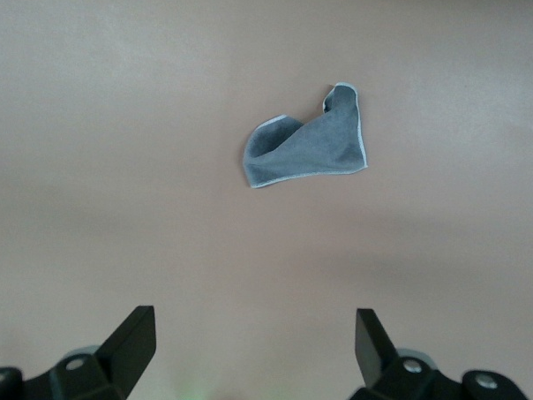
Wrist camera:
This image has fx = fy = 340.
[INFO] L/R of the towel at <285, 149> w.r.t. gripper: right
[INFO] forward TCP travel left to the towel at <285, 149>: 38.0 cm
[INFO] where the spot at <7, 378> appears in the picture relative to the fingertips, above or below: below
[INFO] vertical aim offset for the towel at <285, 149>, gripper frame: 8.1 cm up
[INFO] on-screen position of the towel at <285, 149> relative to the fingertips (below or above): above
